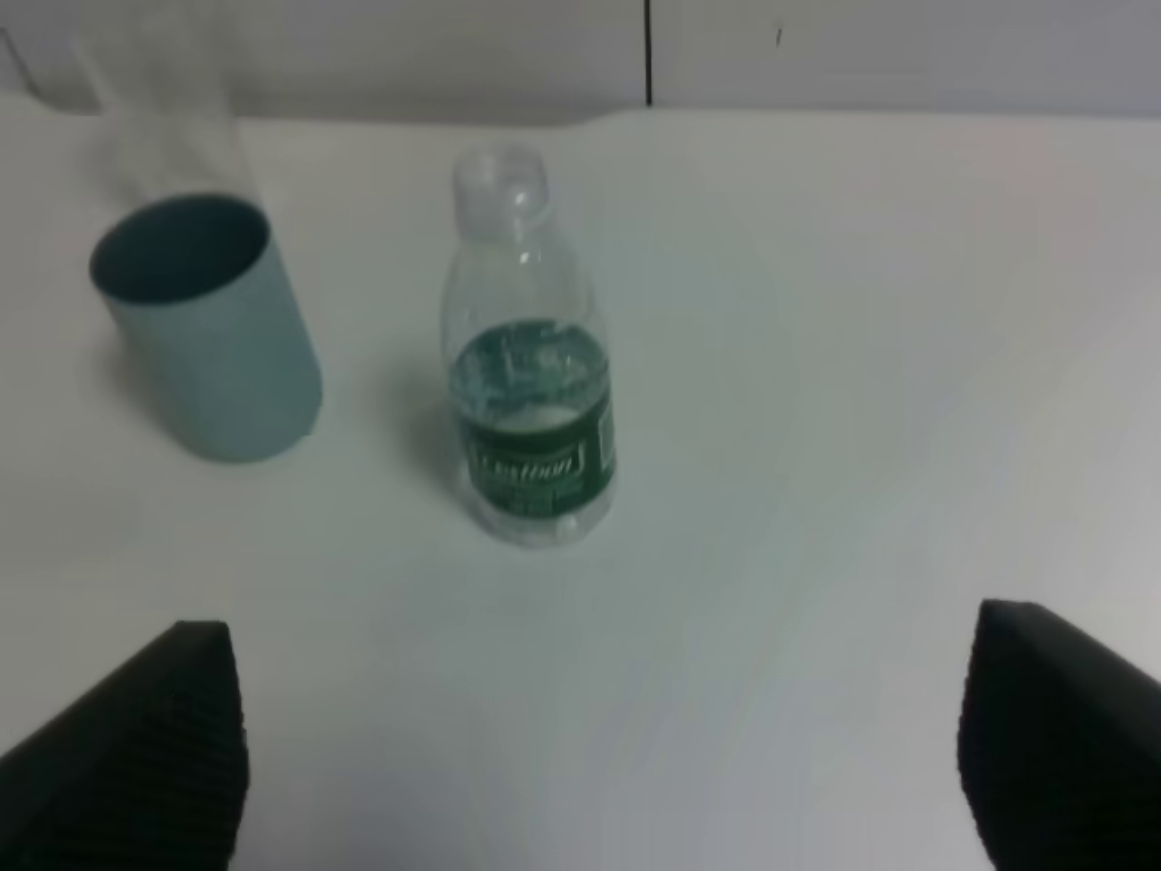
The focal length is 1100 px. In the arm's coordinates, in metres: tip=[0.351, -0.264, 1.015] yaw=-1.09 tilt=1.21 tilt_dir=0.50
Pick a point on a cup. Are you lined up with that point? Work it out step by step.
Cup: at (187, 273)
Going straight down, the gripper lands: below the picture
Gap right in the picture ≈ -0.165 m
Gap up in the picture ≈ 0.322 m
Picture right, in the arm's axes = (cos(yaw), sin(yaw)) = (cos(-1.09), sin(-1.09)) = (0.462, -0.887)
Picture up, in the arm's axes = (-sin(yaw), cos(yaw)) = (0.887, 0.462)
Move = gap right * picture right + gap up * picture up = -0.165 * (0.462, -0.887) + 0.322 * (0.887, 0.462) = (0.209, 0.295) m
Goal = tip + move = (0.351, -0.264) + (0.209, 0.295) = (0.560, 0.031) m
Distance to move = sqrt(0.209^2 + 0.295^2) = 0.362 m
Lined up (within 0.02 m)? 0.362 >= 0.02, so no
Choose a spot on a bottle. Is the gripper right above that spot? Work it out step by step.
Bottle: at (526, 358)
Going straight down, the gripper lands: below the picture
Gap right in the picture ≈ -0.019 m
Gap up in the picture ≈ 0.219 m
Picture right, in the arm's axes = (cos(yaw), sin(yaw)) = (cos(-1.09), sin(-1.09)) = (0.462, -0.887)
Picture up, in the arm's axes = (-sin(yaw), cos(yaw)) = (0.887, 0.462)
Move = gap right * picture right + gap up * picture up = -0.019 * (0.462, -0.887) + 0.219 * (0.887, 0.462) = (0.185, 0.118) m
Goal = tip + move = (0.351, -0.264) + (0.185, 0.118) = (0.536, -0.146) m
Distance to move = sqrt(0.185^2 + 0.118^2) = 0.219 m
Lined up (within 0.02 m)? 0.219 >= 0.02, so no
